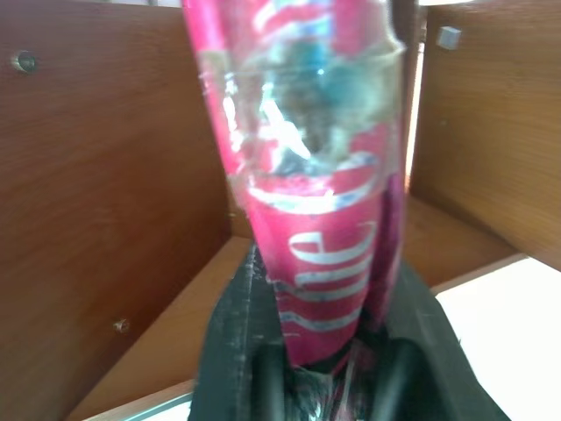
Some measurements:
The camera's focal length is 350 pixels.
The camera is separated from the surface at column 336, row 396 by 6.7 cm.
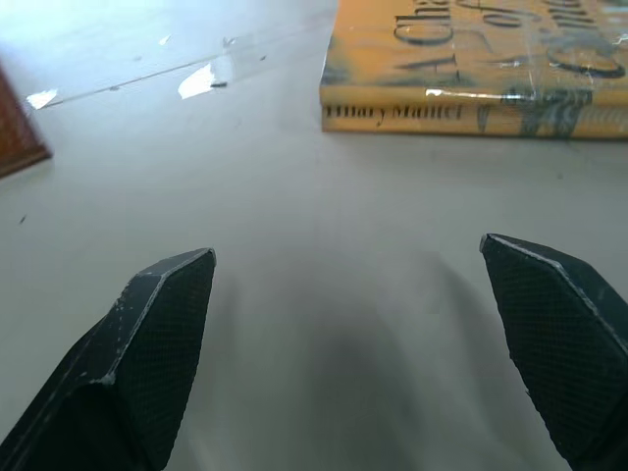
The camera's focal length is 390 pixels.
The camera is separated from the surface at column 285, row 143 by 16.6 cm.
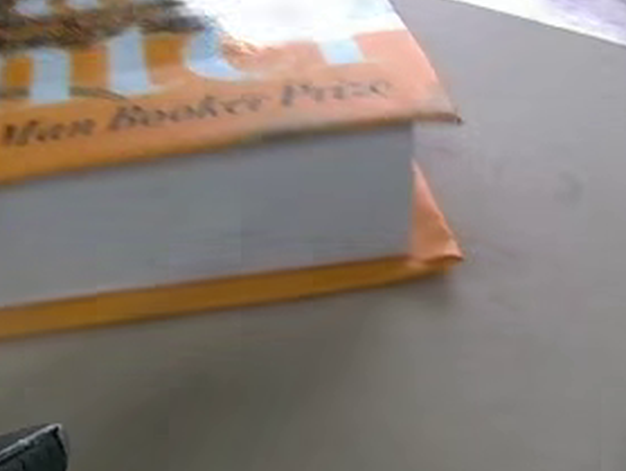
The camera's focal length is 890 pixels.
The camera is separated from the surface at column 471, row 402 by 12.8 cm.
